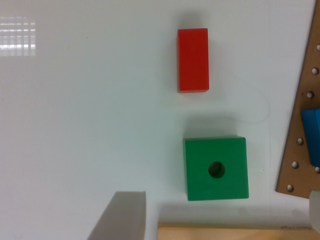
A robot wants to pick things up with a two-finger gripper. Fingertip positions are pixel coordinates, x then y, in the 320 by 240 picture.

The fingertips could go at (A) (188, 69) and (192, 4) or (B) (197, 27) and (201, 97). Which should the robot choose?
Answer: B

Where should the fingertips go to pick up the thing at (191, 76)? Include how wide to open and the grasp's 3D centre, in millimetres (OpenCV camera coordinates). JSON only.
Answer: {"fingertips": [[166, 63], [216, 62]], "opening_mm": 52, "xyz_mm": [32, -59, 319]}

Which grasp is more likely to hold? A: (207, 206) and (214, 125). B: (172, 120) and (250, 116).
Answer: A

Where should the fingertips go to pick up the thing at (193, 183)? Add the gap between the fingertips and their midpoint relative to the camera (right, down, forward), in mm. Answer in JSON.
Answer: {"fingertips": [[174, 167], [252, 164]], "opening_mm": 81, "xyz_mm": [55, 48, 321]}

